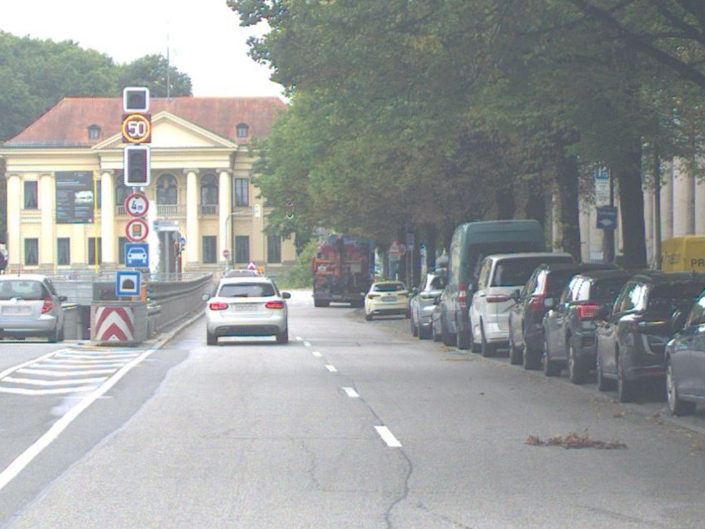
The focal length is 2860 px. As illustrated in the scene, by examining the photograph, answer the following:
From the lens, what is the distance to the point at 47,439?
79.2 feet

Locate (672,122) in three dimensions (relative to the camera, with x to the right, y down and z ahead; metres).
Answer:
(5.77, -2.55, 51.80)

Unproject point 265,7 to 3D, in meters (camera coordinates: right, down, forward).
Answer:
(-1.25, -3.68, 41.25)

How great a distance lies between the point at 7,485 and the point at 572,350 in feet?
75.3

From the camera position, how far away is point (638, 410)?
29.5 m

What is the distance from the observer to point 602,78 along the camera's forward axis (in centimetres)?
5003

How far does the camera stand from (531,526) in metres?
16.9

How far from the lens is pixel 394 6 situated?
32.4 m

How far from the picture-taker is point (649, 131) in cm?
5116

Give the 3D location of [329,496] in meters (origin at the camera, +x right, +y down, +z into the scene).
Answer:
(-0.15, 1.53, 18.96)

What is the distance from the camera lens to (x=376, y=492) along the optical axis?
19416mm

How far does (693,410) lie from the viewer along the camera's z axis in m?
29.8

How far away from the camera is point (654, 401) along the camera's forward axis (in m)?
31.2
